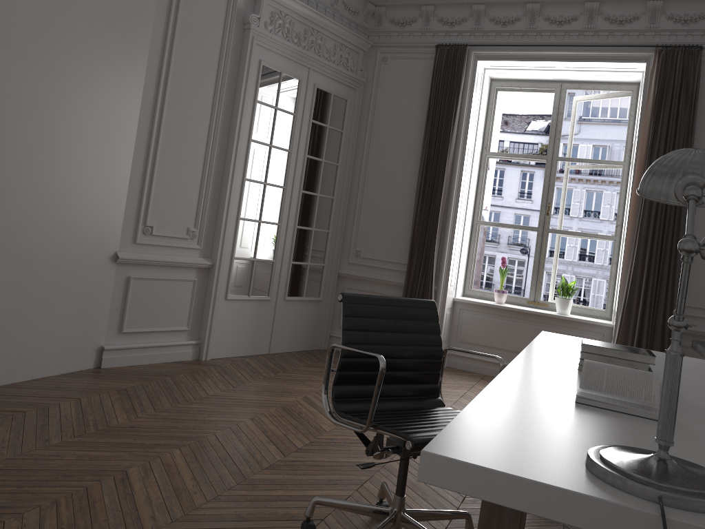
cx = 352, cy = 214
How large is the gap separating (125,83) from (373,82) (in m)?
2.76

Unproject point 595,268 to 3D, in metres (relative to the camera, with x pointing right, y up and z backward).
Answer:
(3.44, -0.75, -8.59)

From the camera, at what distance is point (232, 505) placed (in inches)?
96.7

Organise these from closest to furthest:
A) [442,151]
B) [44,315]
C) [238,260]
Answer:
[44,315] → [238,260] → [442,151]

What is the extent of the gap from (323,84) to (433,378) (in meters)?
3.83

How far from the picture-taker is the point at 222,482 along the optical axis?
2.66 meters

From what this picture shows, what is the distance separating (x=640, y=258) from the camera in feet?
16.6

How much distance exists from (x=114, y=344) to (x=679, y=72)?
497 cm

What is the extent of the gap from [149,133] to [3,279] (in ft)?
4.72

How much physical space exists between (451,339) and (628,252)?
1.89m

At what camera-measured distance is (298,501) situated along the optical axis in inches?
101

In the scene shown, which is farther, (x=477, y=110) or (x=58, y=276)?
(x=477, y=110)

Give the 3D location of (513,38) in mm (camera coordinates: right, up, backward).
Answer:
(1527, 1672, -5755)

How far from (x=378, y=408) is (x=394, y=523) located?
403 millimetres

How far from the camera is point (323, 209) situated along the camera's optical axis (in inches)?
233

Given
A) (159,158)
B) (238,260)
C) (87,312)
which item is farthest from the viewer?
(238,260)

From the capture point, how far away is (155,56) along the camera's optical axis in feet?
14.5

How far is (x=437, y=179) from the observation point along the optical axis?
584cm

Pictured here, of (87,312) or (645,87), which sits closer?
(87,312)

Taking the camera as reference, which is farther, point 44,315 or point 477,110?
point 477,110

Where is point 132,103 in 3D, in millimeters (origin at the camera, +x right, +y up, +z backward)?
(-1545, 782, -4275)

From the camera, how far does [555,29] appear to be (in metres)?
5.58

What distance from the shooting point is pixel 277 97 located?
5.31m
